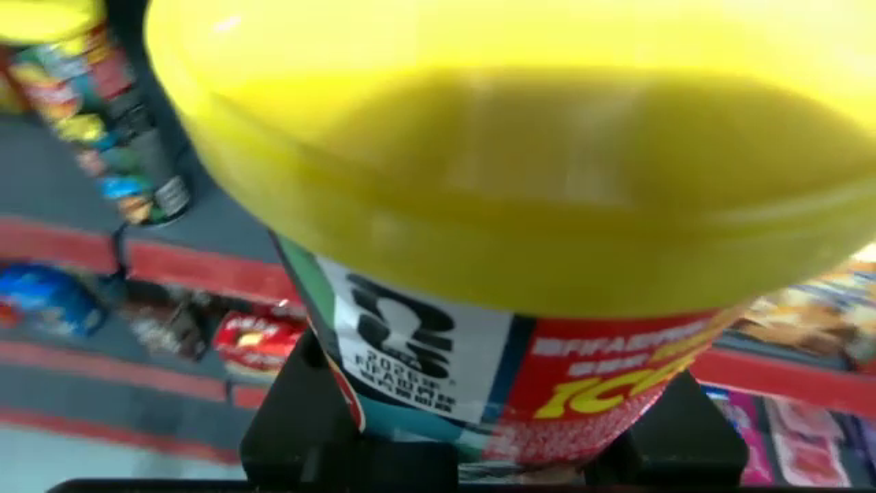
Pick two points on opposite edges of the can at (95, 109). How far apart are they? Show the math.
Actual span ≈ 18.1 cm
Opposite edges: (55, 43), (164, 222)
Span in the image = √((164 − 55)² + (222 − 43)²) = 210 px
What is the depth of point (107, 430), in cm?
110.8
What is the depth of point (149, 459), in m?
1.12
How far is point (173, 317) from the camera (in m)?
0.68
